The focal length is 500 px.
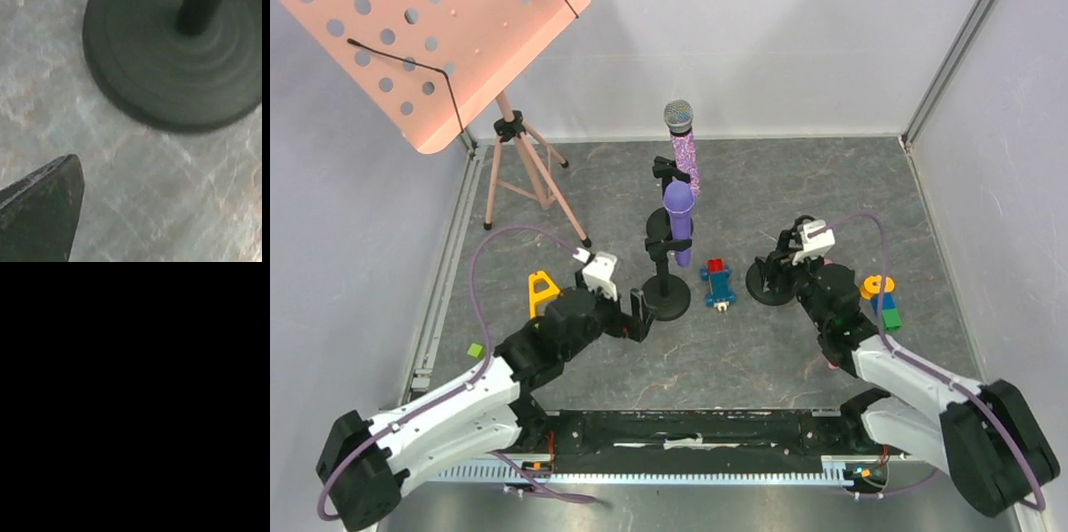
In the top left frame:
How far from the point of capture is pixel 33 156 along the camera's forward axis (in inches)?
10.28

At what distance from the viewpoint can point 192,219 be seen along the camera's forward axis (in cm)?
25.8

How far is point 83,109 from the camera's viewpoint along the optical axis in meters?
0.267

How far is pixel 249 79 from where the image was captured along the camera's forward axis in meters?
0.260

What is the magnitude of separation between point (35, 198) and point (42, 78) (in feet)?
0.510

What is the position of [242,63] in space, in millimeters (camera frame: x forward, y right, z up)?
(259, 59, 36)

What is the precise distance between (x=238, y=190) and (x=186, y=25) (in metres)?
0.090

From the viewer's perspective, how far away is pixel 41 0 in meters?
0.277

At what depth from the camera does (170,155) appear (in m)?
0.265

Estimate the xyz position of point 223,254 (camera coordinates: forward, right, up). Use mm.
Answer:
(256, 47, -63)

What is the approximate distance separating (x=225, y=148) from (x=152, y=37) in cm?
7.0

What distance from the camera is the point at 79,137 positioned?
0.264 meters

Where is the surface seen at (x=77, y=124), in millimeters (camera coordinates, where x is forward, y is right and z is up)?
(265, -26, 4)

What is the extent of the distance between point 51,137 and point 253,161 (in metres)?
0.105

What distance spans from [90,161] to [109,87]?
38 mm

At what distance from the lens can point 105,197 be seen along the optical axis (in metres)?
0.259

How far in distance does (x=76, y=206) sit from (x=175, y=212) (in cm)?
11.7

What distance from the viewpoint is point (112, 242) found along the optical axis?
0.255 m
